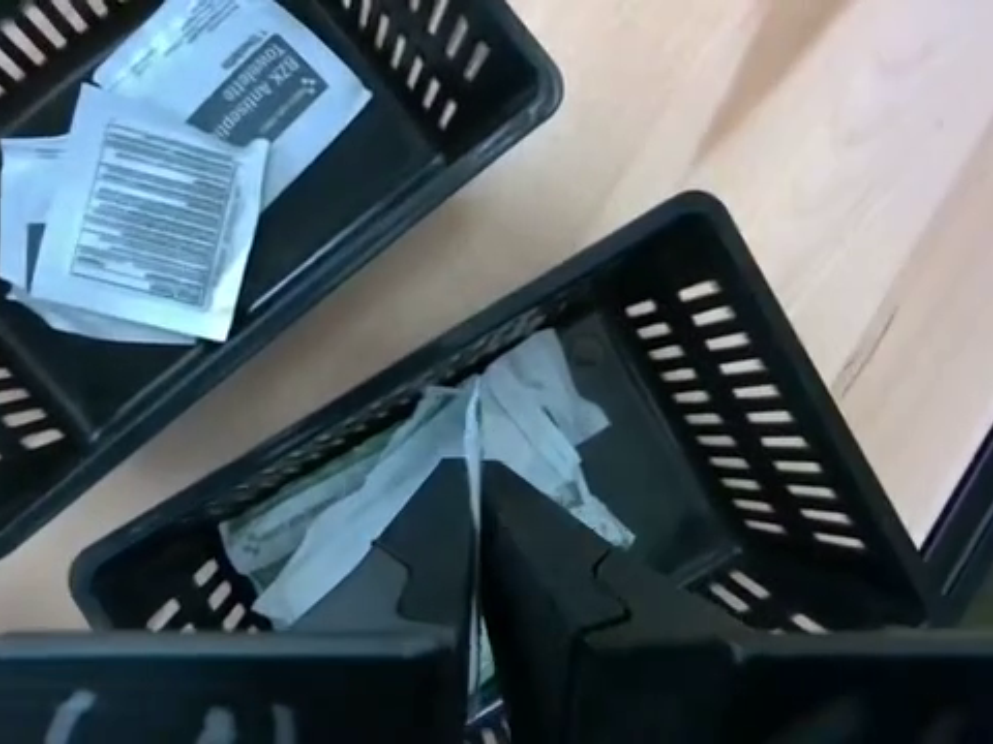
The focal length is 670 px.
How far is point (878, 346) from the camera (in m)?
0.20
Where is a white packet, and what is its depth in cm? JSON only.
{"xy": [156, 199], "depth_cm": 17.7}
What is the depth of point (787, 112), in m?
0.20
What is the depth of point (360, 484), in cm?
18.0
